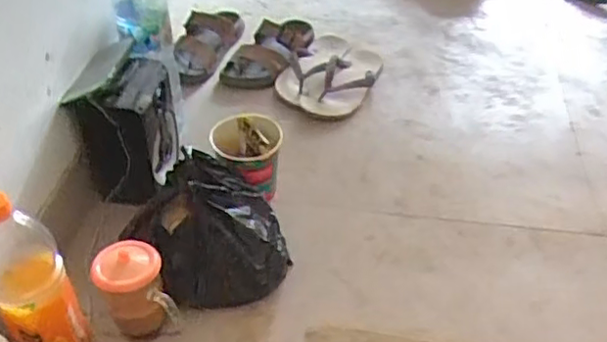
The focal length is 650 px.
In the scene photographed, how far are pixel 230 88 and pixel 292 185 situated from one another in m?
0.30

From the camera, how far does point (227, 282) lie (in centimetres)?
84.5

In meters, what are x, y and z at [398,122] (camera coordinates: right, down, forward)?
(0.178, -0.089, 1.197)

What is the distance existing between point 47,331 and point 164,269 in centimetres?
15.3

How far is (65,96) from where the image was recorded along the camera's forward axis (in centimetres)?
87.0

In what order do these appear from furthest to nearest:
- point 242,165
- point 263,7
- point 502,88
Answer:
point 263,7, point 502,88, point 242,165

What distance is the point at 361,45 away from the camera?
130.0 centimetres

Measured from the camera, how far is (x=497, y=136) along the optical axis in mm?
1150

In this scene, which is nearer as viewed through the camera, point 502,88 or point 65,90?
point 65,90

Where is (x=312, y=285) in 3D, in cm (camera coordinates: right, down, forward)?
(1.3, 15.9, 89.7)

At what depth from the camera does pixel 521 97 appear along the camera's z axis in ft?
4.01

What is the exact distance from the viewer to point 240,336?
2.784 ft

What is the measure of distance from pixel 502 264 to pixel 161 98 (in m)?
0.56

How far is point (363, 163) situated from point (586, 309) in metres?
0.41

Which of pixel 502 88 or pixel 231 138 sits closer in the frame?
pixel 231 138

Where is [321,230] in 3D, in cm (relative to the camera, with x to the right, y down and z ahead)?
(2.7, 9.0, 97.7)

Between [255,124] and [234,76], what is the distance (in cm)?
25.7

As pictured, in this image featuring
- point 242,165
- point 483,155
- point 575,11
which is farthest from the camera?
point 575,11

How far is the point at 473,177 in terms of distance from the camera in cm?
107.7

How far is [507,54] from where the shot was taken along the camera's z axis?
4.402ft

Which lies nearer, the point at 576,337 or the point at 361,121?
the point at 576,337

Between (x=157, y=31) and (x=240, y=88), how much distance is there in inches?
11.23

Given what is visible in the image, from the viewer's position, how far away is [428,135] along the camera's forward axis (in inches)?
45.33
